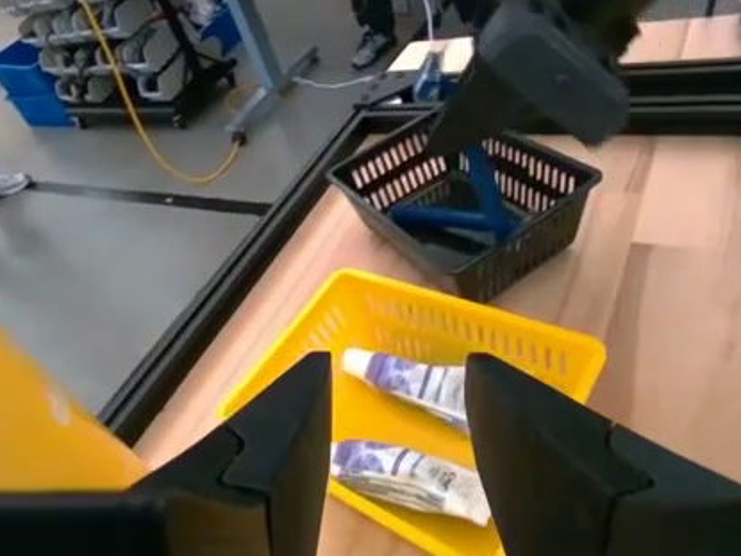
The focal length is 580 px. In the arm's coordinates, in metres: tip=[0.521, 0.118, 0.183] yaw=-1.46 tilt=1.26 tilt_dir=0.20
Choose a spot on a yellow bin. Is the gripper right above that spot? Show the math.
Yellow bin: pixel (524, 342)
Where the gripper would land: below the image
Error right in the image: about 0.039 m
Error up in the image: about 0.123 m
Image right, in the arm's axes = (cos(yaw), sin(yaw)) = (cos(-1.46), sin(-1.46)) = (0.111, -0.994)
Image up, in the arm's axes = (-sin(yaw), cos(yaw)) = (0.994, 0.111)
Move = error right * image right + error up * image up = 0.039 * (0.111, -0.994) + 0.123 * (0.994, 0.111) = (0.127, -0.025) m
Target = tip + move = (0.521, 0.118) + (0.127, -0.025) = (0.648, 0.093) m
Distance to move = sqrt(0.127^2 + (-0.025)^2) = 0.129 m
Lined up (within 0.02 m)? 0.129 >= 0.02, so no
